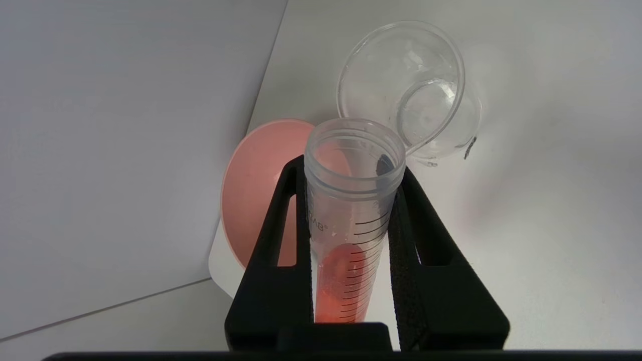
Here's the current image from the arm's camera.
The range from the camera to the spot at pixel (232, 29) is 336 mm.
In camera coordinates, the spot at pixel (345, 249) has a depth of 114 mm.
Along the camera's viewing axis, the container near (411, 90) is 297 mm out.
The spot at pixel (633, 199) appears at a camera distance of 217 mm.
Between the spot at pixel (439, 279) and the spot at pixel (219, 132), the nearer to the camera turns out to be the spot at pixel (439, 279).
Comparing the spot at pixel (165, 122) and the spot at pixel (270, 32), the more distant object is the spot at pixel (270, 32).
